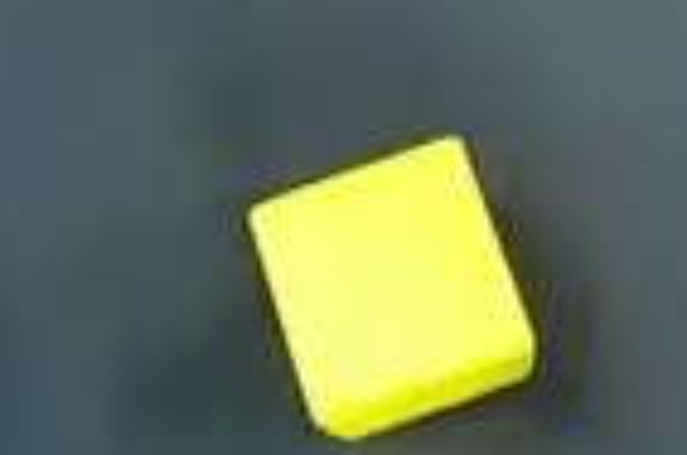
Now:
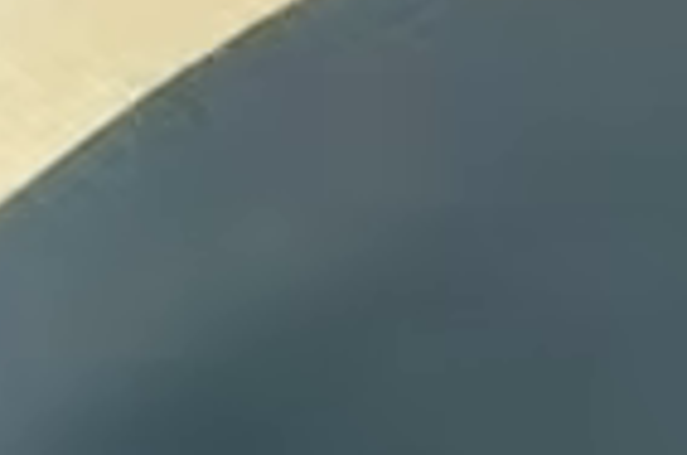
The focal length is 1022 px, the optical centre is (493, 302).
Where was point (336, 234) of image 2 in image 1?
out of view
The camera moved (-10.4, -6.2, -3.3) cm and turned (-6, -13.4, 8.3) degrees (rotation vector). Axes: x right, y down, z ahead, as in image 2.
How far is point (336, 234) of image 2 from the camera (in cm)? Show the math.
In image 1: out of view, so can't triangulate
Depth by eye ≈ 24.1 cm
